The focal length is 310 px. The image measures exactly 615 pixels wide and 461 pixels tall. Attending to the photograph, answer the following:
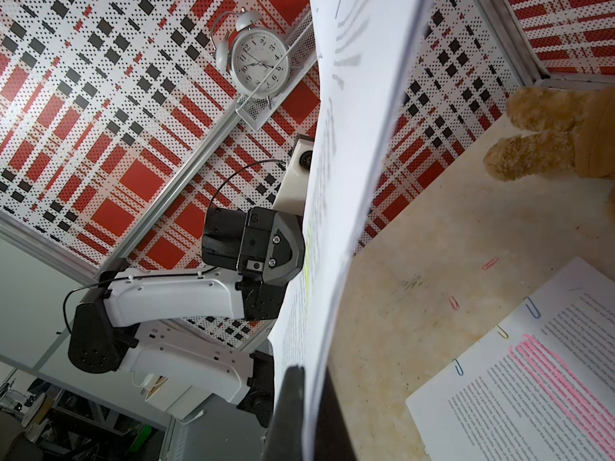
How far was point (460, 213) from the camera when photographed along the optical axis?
2.018ft

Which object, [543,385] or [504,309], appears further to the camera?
[504,309]

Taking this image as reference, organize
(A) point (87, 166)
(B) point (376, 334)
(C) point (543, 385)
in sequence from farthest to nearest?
(A) point (87, 166) → (B) point (376, 334) → (C) point (543, 385)

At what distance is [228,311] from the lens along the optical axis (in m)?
0.430

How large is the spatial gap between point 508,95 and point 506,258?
1.438 ft

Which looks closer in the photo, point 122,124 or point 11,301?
point 122,124

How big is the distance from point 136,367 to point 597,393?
57.2 cm

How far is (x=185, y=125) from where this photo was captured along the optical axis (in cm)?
65.6

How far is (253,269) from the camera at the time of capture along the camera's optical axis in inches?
12.76

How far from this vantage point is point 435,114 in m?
0.726

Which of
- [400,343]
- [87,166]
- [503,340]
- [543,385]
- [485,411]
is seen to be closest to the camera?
[543,385]

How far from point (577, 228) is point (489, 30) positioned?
456mm

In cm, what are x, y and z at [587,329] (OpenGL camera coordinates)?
(32.5, -10.7, -37.4)

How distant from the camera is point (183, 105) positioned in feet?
2.092

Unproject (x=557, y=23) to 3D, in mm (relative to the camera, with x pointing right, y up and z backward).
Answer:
(459, 357, -562)

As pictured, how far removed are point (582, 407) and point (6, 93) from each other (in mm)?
990

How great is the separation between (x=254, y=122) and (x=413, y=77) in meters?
0.374

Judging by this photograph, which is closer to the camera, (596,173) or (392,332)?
(596,173)

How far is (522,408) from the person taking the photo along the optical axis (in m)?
0.380

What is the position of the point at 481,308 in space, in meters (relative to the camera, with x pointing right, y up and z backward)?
(0.261, -0.107, -0.481)

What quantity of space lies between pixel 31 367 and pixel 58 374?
71 millimetres

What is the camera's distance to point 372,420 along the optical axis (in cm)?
51.2

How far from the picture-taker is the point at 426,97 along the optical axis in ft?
2.316
